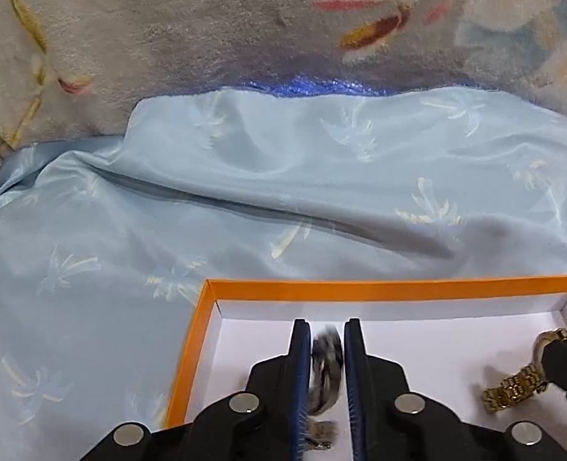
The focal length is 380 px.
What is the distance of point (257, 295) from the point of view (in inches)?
7.32

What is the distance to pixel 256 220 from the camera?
0.792ft

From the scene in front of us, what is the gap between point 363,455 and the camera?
0.067m

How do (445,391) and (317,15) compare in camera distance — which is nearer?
(445,391)

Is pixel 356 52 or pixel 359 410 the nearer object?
pixel 359 410

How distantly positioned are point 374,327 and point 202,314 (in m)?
0.086

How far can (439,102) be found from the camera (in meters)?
0.244

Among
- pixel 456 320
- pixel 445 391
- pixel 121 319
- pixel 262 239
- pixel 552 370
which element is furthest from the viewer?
pixel 262 239

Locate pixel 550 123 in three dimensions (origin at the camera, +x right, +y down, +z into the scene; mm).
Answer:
(202, -83, 231)

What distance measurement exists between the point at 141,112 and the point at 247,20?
105 mm

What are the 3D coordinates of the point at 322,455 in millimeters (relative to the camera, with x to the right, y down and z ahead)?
(14, 96, 142)

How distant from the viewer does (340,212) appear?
220 mm

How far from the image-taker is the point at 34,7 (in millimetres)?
224

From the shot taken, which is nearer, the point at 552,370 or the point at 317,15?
the point at 552,370

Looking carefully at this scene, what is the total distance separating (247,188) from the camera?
0.240m

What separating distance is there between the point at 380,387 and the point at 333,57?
25.4 centimetres

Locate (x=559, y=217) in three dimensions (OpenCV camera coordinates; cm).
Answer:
(18.1, -0.9, 20.3)

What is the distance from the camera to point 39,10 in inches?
8.92

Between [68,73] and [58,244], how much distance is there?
0.151 meters

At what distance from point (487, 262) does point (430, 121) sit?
0.347 feet

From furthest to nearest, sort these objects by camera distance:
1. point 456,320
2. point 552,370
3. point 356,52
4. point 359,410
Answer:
point 356,52 > point 456,320 > point 552,370 > point 359,410

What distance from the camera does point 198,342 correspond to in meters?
0.169

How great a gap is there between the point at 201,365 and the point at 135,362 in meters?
0.045
